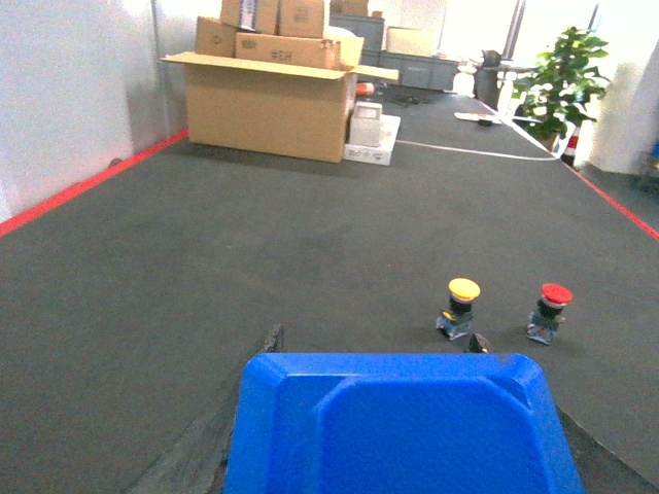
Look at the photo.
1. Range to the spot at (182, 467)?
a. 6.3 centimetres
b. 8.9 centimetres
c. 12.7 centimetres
a.
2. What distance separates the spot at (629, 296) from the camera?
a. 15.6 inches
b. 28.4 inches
b.
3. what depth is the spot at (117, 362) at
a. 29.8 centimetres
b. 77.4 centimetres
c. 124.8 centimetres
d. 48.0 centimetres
d.
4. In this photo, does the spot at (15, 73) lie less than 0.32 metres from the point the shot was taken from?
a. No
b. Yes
a.
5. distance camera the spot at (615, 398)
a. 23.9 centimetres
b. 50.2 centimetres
b.
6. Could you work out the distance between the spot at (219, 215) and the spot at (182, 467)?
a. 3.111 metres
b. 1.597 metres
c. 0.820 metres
c.
